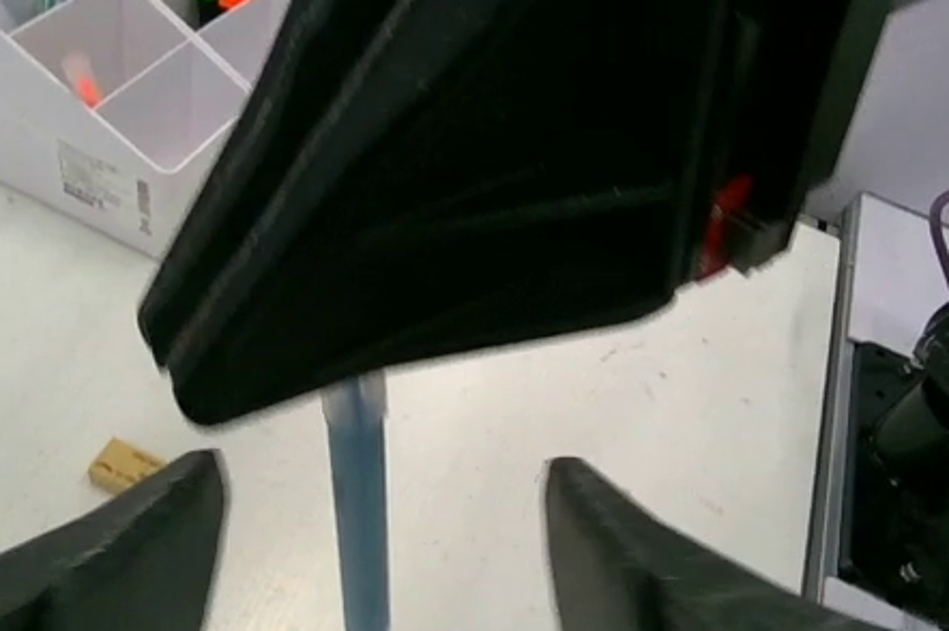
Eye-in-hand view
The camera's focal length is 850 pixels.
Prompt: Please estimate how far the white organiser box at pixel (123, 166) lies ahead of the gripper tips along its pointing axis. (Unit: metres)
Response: 0.301 meters.

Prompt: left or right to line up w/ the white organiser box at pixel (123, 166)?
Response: Left.

